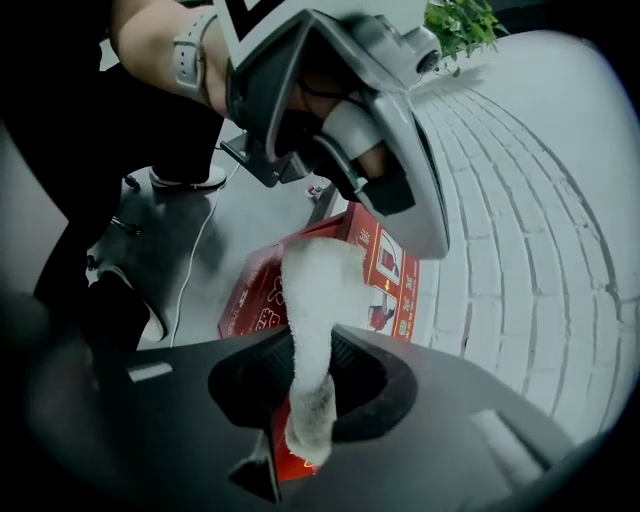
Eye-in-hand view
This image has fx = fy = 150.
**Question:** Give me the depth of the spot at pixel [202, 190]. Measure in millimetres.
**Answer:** 527 millimetres

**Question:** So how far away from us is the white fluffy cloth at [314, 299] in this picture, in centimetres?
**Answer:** 9.5 centimetres

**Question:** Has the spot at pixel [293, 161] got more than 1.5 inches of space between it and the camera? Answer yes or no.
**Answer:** yes

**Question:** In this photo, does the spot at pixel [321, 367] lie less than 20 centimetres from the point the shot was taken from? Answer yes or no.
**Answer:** yes

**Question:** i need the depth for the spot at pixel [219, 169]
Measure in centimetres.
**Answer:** 53.8 centimetres

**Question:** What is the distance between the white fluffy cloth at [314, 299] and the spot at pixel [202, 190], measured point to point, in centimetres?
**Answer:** 71.3 centimetres

